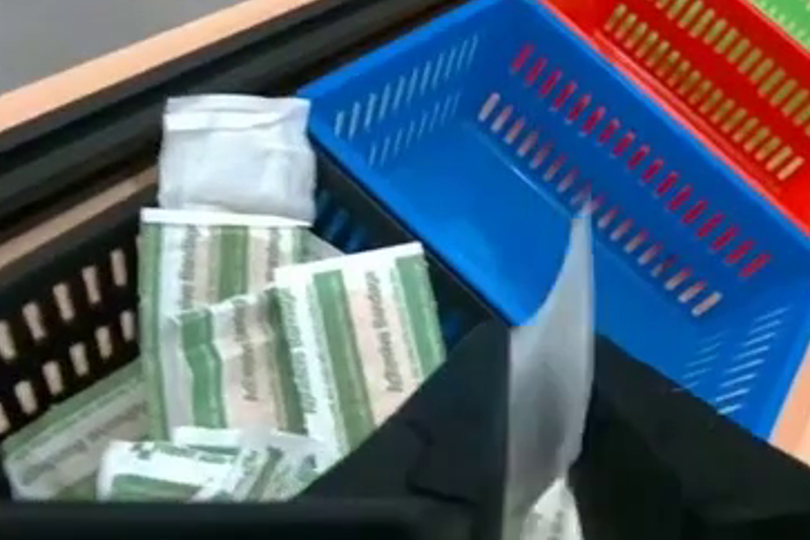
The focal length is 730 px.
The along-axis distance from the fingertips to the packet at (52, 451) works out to 1.2 in.
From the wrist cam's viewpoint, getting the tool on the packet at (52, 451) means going down.
